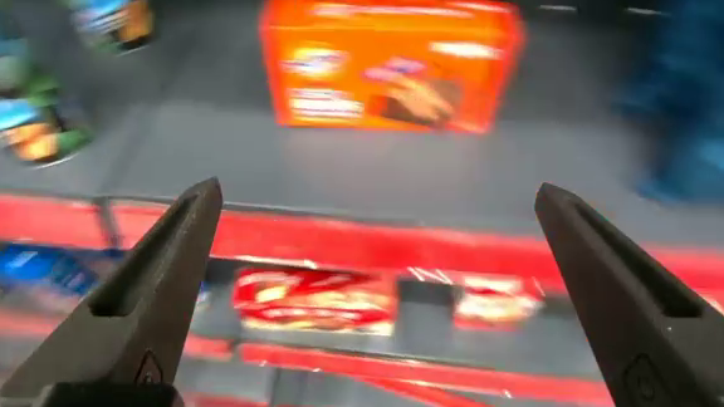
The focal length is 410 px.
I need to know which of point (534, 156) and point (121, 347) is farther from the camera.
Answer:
Between point (534, 156) and point (121, 347), the greater distance from the camera belongs to point (534, 156).
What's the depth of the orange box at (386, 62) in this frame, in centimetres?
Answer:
Measured from the camera, the orange box at (386, 62) is 30.9cm away.
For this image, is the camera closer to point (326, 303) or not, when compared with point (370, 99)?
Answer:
No
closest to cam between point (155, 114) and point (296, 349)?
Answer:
Measured from the camera, the closer of point (155, 114) and point (296, 349) is point (155, 114).
